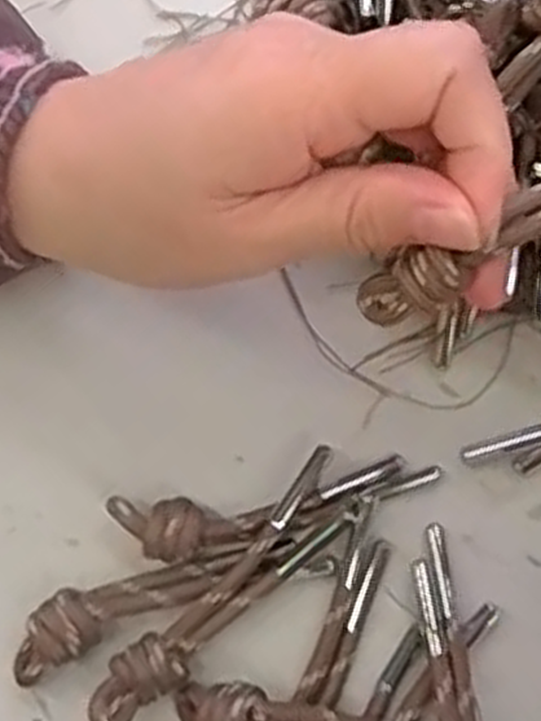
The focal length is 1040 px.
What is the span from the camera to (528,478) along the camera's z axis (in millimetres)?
291

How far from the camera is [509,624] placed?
287mm

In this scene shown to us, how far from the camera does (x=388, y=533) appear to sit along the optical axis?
0.950 feet

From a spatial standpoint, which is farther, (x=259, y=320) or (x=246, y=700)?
(x=259, y=320)

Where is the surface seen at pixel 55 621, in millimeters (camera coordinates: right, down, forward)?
(-55, 66, 277)

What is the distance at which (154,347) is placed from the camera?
0.997 feet

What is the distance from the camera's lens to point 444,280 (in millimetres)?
229

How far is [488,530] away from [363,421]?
0.148 ft

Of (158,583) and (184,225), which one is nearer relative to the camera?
(184,225)

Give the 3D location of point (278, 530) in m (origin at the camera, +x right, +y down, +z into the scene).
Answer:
(0.002, 0.044, 0.283)

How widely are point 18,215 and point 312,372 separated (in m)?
0.099

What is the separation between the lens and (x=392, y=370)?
299 millimetres

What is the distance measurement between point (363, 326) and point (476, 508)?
6.0cm

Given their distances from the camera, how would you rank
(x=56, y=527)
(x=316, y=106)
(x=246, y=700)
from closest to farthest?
(x=316, y=106) < (x=246, y=700) < (x=56, y=527)

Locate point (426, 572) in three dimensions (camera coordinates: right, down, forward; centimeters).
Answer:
(4.2, 5.6, 28.3)

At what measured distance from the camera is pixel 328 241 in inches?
8.96

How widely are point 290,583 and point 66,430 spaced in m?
0.076

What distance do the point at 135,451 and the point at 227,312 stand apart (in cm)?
4.7

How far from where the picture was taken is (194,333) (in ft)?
0.997

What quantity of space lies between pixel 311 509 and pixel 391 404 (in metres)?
0.038

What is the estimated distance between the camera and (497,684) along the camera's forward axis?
284 mm

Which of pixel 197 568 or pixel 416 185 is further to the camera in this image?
pixel 197 568

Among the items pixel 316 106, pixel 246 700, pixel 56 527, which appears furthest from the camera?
pixel 56 527
